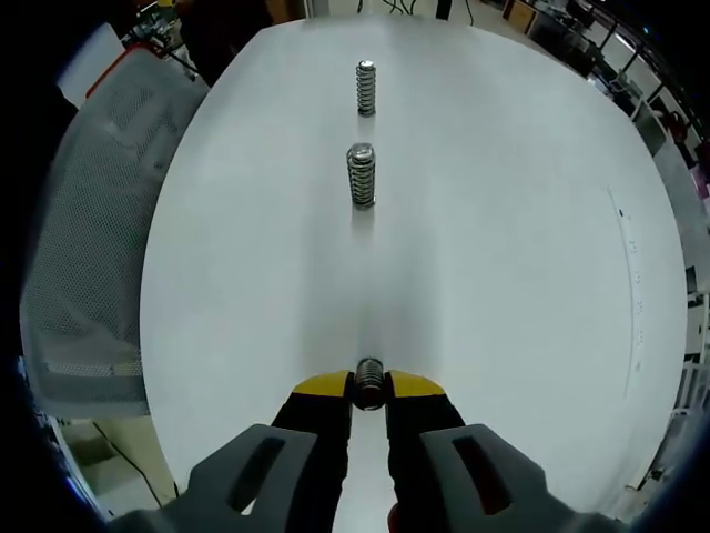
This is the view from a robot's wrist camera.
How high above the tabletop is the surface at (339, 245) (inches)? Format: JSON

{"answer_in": 0.0}

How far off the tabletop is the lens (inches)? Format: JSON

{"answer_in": 6.0}

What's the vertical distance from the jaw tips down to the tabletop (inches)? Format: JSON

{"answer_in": 0.7}

